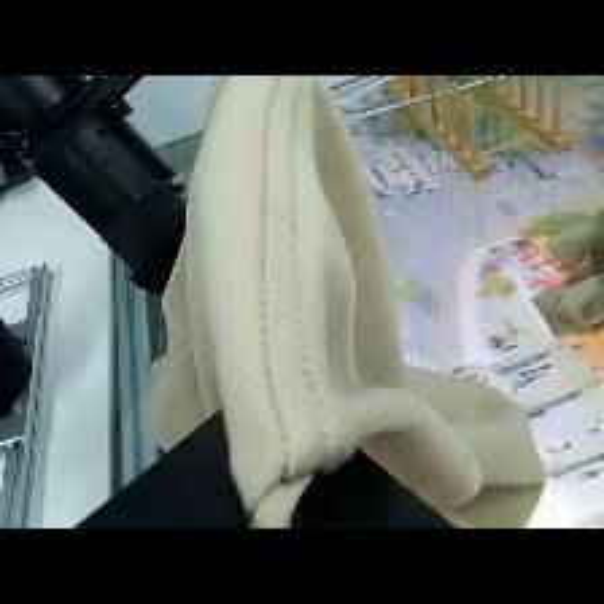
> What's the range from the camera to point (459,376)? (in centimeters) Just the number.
53.0
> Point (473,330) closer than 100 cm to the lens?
Yep.
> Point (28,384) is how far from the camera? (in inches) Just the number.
26.7
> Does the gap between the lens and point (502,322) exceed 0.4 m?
Yep.
